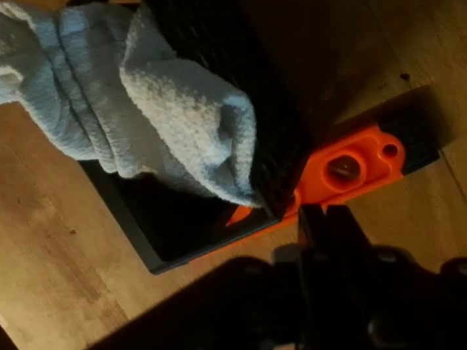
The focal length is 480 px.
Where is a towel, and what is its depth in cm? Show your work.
Position in the image: (66, 59)
Edges: (100, 164), (135, 12)
Apparent size = √((135 − 100)² + (164 − 12)²) = 156 px
Actual size ≈ 7.1 cm
Distance = focal length × actual size / apparent size = 480 × 7.1 / 156 = 21.8 cm
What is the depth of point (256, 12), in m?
0.32
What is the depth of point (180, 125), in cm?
17.7
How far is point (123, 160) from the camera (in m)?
0.23
